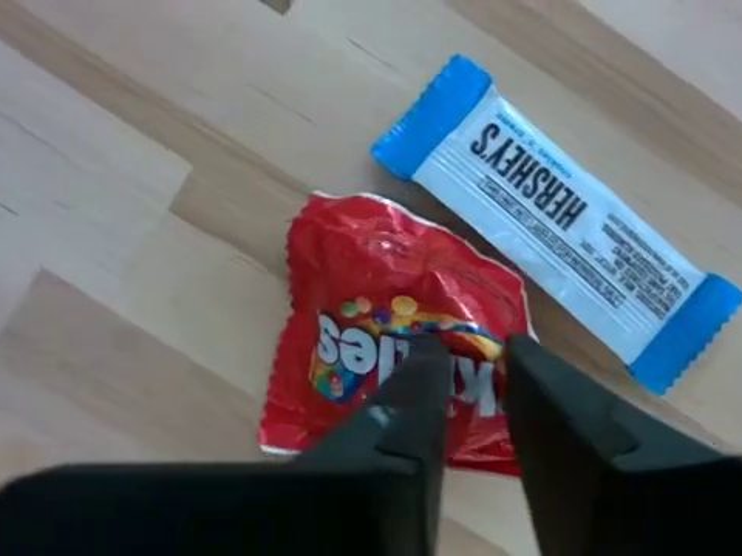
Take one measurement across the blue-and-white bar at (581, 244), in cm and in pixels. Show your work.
Actual size ≈ 9.4 cm
Opposite edges: (415, 102), (704, 349)
Size in pixels = sqrt((704 - 415)^2 + (349 - 102)^2) = 380 px
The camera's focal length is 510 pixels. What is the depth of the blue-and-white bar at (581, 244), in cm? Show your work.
Depth = focal length * actual size / size in pixels = 510 * 9.4 / 380 = 12.6 cm
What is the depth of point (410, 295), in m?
0.107
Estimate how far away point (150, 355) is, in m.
0.132
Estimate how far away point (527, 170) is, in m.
0.120
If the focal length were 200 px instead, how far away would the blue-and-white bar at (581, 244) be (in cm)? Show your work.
Depth = focal length * actual size / size in pixels = 200 * 9.4 / 380 = 4.9 cm
